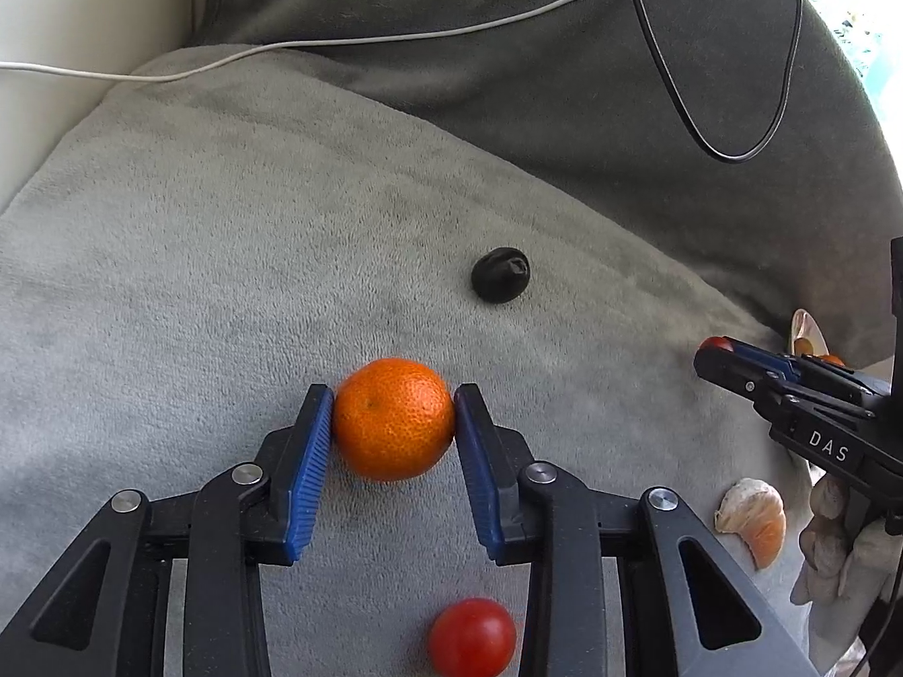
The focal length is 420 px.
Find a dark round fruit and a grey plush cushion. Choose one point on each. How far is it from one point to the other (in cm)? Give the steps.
Dark round fruit: pixel (501, 274), depth ~ 16.0 cm
Grey plush cushion: pixel (232, 238), depth ~ 14.6 cm
Offset in the image plane ~ 10.3 cm
Depth offset = 16.0 - 14.6 = 1.4 cm
Distance = sqrt(offset in the image plane**2 + depth offset**2) = sqrt(10.3**2 + 1.4**2) = 10.4 cm
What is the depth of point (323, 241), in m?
0.157
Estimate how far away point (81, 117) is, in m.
0.143
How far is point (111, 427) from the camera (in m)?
0.106
